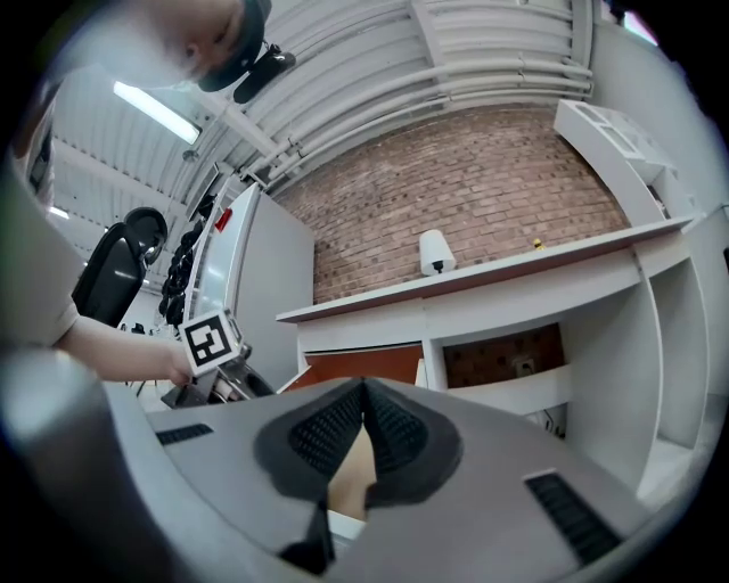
Seen from the camera, of the surface at <415, 327> and the surface at <379, 185> the further one is the surface at <379, 185>.
The camera sees the surface at <394, 374> at a depth of 33.7 cm.
Judging by eye, the surface at <234, 305> is 59.6 cm from the camera.
Straight-line distance, the surface at <379, 185> to the surface at <234, 305>: 121.1 cm.
Measured from the camera, the surface at <404, 369> is 32.6 cm away.
The depth at the surface at <407, 232> is 98.2 cm.
